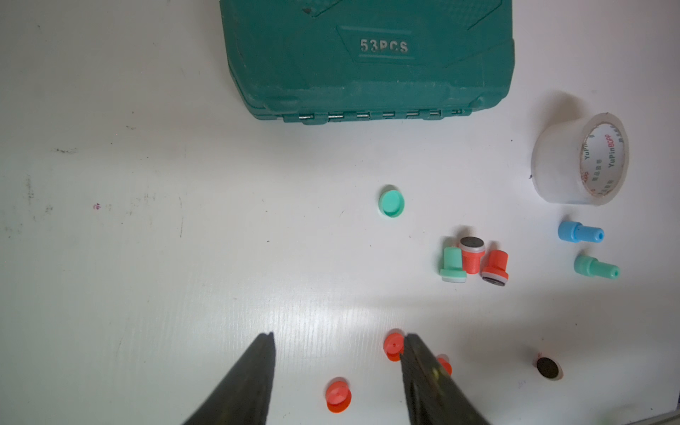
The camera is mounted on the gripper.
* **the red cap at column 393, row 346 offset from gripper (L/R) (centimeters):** right by 5.9
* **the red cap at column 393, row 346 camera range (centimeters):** 26.1
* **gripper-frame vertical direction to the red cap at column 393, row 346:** down
